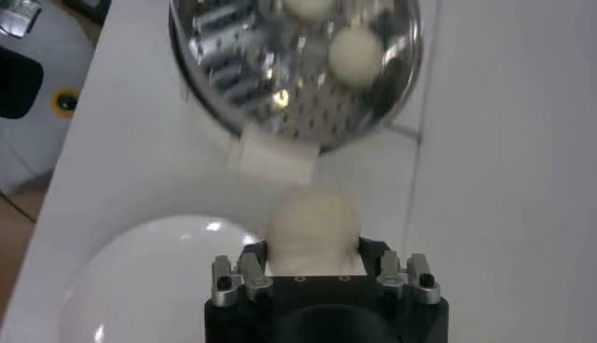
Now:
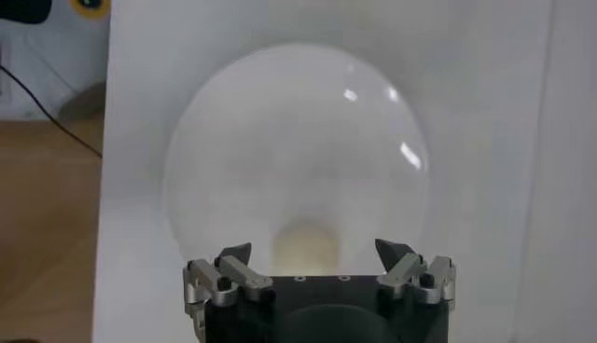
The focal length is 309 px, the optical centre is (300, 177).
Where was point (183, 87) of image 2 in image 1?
[97, 233]
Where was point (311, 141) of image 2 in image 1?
[195, 279]
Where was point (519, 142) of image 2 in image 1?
hidden
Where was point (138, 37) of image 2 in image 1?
[69, 196]
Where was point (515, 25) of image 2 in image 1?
[378, 193]
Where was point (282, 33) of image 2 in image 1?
[185, 195]
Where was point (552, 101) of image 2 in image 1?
[407, 251]
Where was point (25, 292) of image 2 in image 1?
out of view
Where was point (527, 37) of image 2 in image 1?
[388, 202]
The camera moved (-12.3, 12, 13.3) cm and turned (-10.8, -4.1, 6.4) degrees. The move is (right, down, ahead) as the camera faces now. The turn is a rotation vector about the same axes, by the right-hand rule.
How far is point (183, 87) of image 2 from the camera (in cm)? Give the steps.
In image 1: (97, 233)
Lens distortion: small
Without the rotation = (97, 233) rotated by (10.8, 4.1, -6.4) degrees = (135, 193)
Shift in y = 193 - 87 = 106 px
Pixels from centre = 193 - 177 = 16 px
Depth = (focal length * move down - pixels from centre * move ahead) / shift = (309 * 12 - 16 * 13.3) / 106 = (3708 - 212.8) / 106 = 3495.2 / 106 = 33.0 cm
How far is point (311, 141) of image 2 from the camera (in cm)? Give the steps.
In image 1: (195, 279)
Lens distortion: small
Without the rotation = (195, 279) rotated by (10.8, 4.1, -6.4) degrees = (231, 225)
Shift in y = 225 - 141 = 84 px
Pixels from centre = 225 - 177 = 48 px
Depth = (focal length * move down - pixels from centre * move ahead) / shift = (309 * 12 - 48 * 13.3) / 84 = (3708 - 638.4) / 84 = 3069.6 / 84 = 36.5 cm
